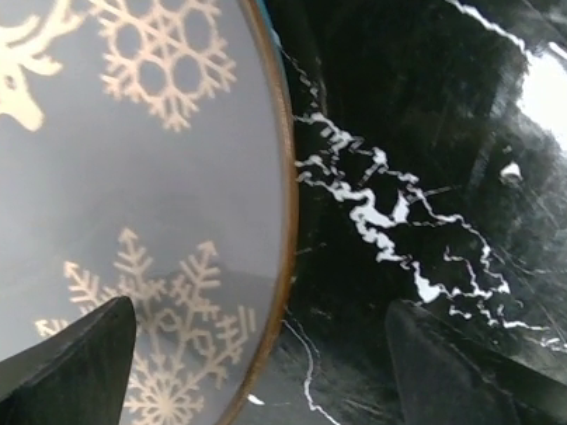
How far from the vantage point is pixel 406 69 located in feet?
0.449

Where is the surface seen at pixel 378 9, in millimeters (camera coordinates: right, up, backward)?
(23, 49, -135)

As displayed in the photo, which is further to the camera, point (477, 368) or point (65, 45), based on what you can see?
point (65, 45)

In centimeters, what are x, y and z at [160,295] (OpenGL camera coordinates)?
(-3.3, -2.2, -14.6)

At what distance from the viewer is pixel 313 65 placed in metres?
0.143

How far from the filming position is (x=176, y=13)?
0.123 metres

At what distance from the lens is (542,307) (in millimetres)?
141

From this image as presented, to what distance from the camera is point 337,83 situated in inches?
5.60

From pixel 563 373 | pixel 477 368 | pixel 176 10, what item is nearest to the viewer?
pixel 477 368

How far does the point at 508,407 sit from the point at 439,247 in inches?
2.75

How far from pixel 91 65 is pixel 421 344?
0.341 feet

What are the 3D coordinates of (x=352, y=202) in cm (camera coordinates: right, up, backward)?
(1.9, 0.2, -14.8)

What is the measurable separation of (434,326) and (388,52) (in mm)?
67

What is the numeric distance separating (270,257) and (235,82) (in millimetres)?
41

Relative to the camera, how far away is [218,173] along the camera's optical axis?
0.431 ft

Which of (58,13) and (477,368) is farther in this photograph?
(58,13)

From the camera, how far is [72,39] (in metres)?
0.137

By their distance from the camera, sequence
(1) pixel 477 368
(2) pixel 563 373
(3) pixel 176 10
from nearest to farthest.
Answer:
(1) pixel 477 368, (3) pixel 176 10, (2) pixel 563 373

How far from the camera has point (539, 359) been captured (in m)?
0.144

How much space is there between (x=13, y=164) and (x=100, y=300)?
4.6 centimetres

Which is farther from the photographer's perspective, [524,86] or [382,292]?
[382,292]

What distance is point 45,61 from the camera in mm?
142

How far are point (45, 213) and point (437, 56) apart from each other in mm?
114
